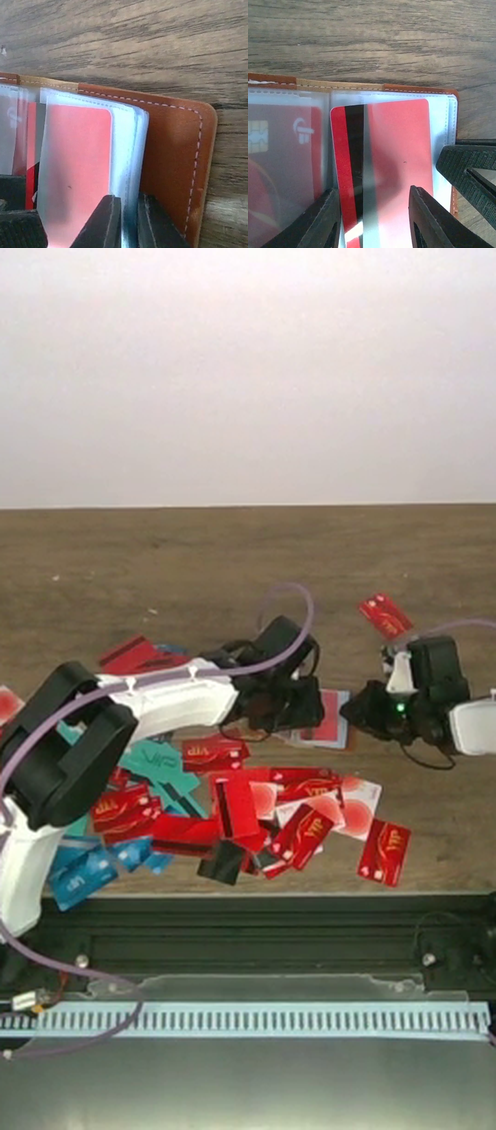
What's the hand-relative offset to the holder near 173,145? Give it in millimeters.

right by 14 / up by 23 / forward by 5

